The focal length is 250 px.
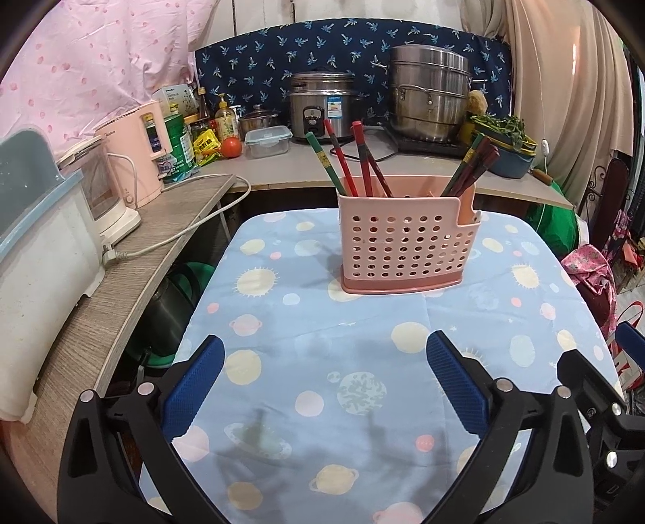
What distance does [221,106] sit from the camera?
2.521 feet

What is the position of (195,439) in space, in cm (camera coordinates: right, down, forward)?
(-13.9, 19.2, 19.0)

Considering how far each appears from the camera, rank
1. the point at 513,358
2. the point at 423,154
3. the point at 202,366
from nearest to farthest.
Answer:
the point at 202,366 → the point at 513,358 → the point at 423,154

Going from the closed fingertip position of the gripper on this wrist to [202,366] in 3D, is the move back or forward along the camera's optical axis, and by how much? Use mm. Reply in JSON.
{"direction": "back", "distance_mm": 47}

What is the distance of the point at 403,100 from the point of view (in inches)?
24.14

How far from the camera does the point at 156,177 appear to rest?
503 millimetres

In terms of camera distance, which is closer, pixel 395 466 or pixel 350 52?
pixel 395 466

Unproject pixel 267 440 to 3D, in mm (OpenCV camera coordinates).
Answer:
(-56, 180, 196)

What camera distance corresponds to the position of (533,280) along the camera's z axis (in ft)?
1.026

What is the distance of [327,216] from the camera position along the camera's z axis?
49.9 centimetres

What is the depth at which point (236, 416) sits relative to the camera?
215 millimetres

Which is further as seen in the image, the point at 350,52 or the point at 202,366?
the point at 350,52

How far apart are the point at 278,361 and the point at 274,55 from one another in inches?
43.93

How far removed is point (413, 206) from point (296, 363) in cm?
21.6

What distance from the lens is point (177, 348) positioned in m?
0.492

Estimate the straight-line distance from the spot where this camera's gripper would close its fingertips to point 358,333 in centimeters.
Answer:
17.2

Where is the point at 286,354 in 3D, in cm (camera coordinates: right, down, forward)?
(-4.3, 10.9, 27.4)

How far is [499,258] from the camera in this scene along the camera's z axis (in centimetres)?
36.2

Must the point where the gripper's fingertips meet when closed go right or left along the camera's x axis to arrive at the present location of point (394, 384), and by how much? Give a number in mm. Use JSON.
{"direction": "right", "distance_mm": 76}

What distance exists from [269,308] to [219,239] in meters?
0.398

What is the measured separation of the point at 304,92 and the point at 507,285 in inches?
30.13

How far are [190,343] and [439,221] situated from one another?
349 mm

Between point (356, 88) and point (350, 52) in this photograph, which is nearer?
point (350, 52)

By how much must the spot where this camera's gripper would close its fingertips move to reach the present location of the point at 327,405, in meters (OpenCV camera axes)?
(0.004, 0.114, 0.094)

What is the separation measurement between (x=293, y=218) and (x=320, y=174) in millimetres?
156

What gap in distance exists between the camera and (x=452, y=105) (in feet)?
1.846

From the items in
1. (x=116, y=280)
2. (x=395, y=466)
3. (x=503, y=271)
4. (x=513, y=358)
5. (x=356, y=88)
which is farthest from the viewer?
(x=356, y=88)
